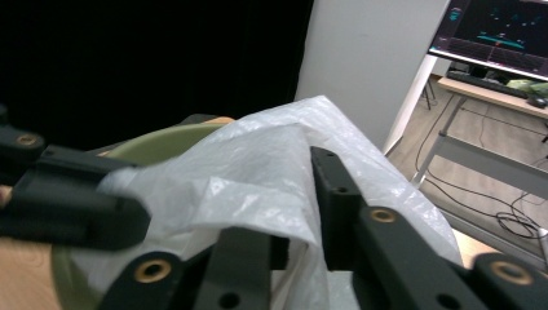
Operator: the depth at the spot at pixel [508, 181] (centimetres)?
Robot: 159.9
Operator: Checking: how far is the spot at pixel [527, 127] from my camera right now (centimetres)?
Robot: 365.8
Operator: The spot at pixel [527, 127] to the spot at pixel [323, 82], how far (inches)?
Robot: 137.4
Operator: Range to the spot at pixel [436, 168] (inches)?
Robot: 85.6
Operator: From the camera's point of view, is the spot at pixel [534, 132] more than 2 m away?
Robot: Yes
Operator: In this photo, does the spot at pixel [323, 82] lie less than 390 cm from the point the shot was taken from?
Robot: Yes
